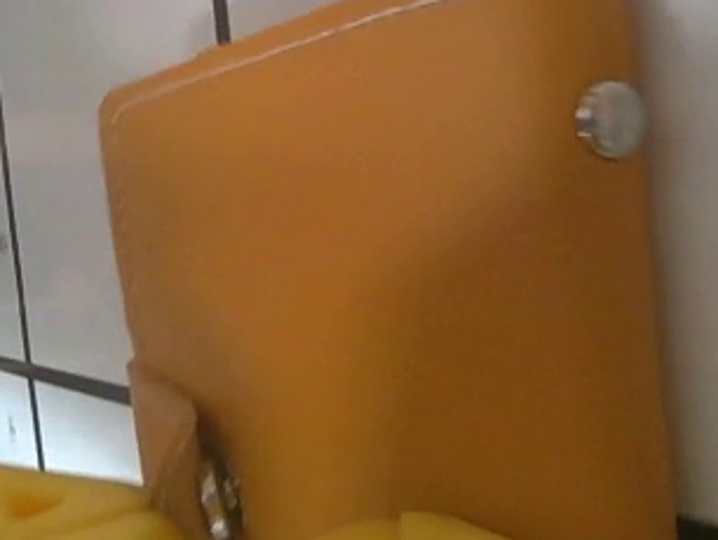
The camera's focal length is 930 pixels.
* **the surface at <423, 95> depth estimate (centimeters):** 8.8
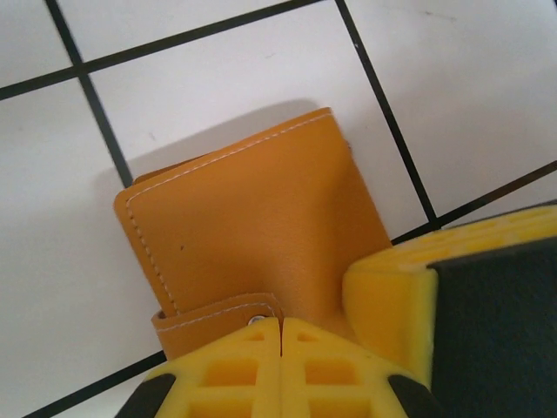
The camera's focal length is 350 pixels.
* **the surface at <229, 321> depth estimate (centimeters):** 9.9
